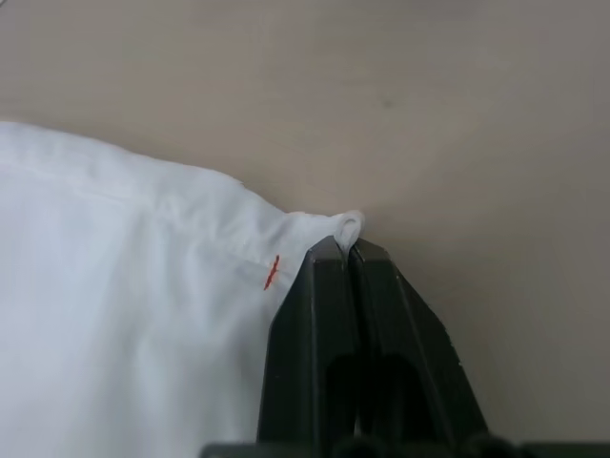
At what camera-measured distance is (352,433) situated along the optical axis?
0.064 metres

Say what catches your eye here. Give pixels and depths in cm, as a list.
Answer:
- short red stitch (273, 273): 9.8 cm

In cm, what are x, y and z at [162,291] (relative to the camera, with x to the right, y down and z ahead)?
(-3.8, 1.6, 9.9)

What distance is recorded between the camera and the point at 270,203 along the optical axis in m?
0.113

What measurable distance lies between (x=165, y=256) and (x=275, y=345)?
5.1 centimetres

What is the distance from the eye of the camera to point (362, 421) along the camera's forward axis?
0.068 m

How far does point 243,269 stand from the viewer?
9.9 cm

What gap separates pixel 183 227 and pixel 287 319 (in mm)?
48

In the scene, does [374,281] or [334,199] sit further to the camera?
[334,199]

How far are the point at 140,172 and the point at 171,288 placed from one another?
0.117 feet

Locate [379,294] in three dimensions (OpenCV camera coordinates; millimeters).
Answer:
(14, 12, 69)

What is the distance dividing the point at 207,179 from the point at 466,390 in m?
0.080

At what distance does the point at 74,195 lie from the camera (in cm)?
11.2

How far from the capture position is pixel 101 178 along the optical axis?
0.110 meters

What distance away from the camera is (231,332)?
93 millimetres

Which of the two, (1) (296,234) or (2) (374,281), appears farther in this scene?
(1) (296,234)

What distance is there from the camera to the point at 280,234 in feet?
0.327

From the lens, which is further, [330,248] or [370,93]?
[370,93]
